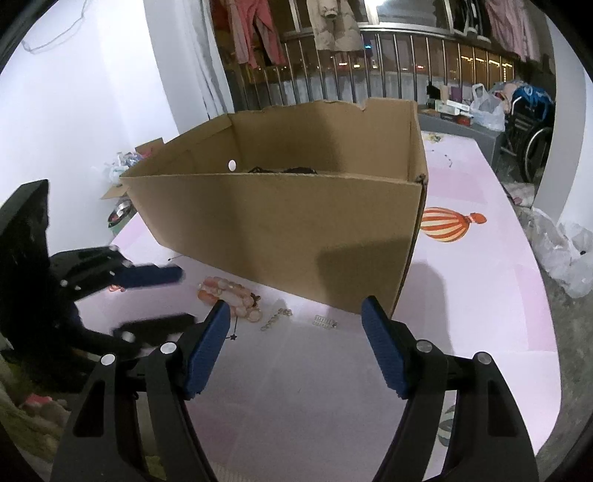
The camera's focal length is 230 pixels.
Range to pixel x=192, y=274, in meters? 0.231 meters
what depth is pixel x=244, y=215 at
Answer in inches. 5.4 inches
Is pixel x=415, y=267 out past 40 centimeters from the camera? nope
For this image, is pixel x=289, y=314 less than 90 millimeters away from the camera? nope
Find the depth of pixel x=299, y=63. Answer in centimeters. 173.5 centimeters
